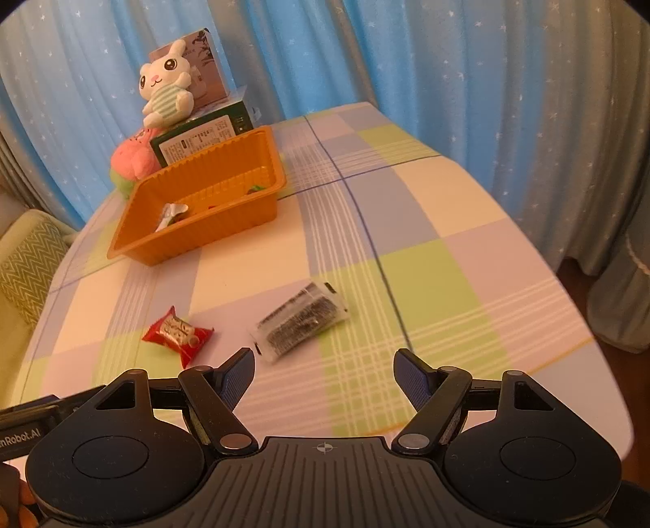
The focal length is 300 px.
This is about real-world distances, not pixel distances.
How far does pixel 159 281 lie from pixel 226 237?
0.113 m

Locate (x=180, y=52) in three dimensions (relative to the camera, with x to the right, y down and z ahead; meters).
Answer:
(-0.298, -0.471, 0.438)

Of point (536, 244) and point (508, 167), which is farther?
point (536, 244)

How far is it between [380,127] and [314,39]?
0.386 meters

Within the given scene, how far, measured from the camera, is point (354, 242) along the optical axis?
338 mm

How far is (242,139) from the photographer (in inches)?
18.25

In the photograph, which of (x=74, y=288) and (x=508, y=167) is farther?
(x=508, y=167)

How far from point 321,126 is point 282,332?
0.521 metres

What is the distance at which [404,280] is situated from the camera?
0.287 m

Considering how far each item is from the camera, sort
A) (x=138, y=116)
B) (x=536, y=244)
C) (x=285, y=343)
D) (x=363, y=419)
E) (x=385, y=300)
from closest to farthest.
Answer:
1. (x=363, y=419)
2. (x=285, y=343)
3. (x=385, y=300)
4. (x=138, y=116)
5. (x=536, y=244)

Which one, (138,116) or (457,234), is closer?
(457,234)

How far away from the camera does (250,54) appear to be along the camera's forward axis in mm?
590

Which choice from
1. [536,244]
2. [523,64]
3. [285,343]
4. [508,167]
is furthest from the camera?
[536,244]

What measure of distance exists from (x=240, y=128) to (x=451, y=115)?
574 mm

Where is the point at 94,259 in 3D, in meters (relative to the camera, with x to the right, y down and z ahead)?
(-0.453, -0.042, 0.470)

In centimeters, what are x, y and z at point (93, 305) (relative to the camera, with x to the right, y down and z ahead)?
(-37.0, 3.9, 38.0)

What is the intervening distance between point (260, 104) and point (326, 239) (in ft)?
1.868

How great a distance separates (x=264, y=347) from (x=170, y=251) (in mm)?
236

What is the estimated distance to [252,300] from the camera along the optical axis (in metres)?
0.314

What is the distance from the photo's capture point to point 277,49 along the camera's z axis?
2.092ft

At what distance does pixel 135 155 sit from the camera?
537 mm

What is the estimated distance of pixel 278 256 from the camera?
1.155 feet

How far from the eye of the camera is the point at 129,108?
2.350ft
